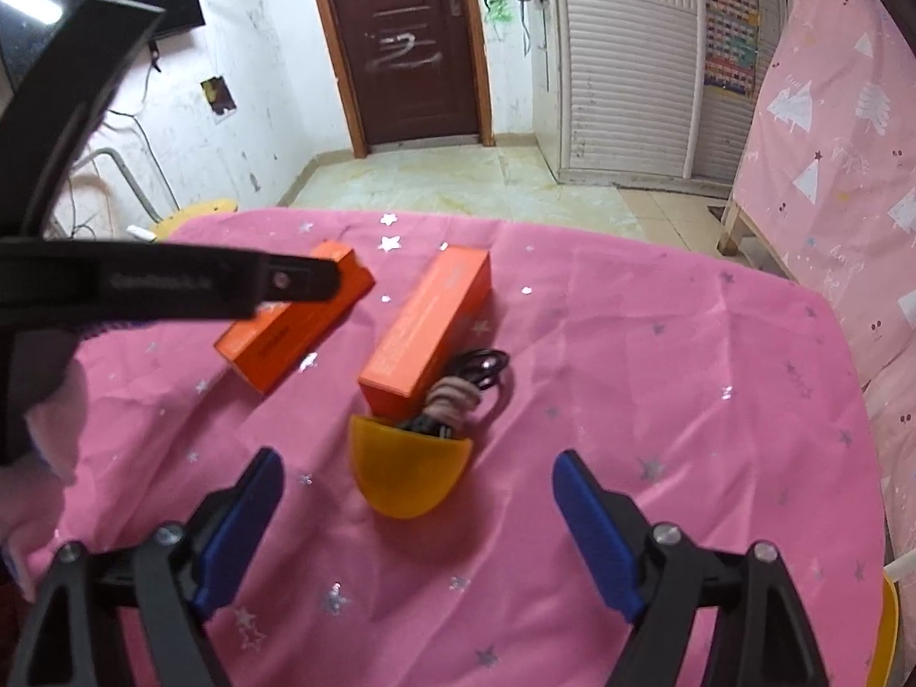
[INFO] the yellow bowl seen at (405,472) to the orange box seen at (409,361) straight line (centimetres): 4.8
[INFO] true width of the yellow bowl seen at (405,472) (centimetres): 3.6
